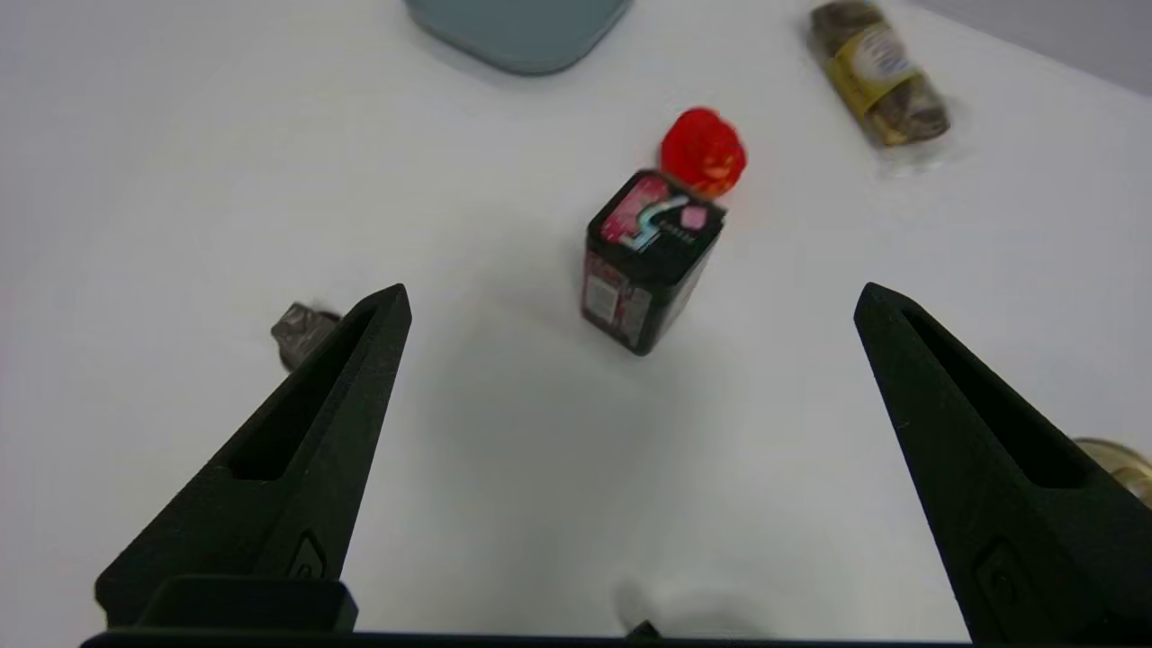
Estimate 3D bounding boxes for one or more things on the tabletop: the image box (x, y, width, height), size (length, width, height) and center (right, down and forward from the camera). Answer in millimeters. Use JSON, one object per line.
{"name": "black box", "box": [581, 170, 144, 186], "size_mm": [46, 44, 82], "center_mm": [30, -18, 258]}

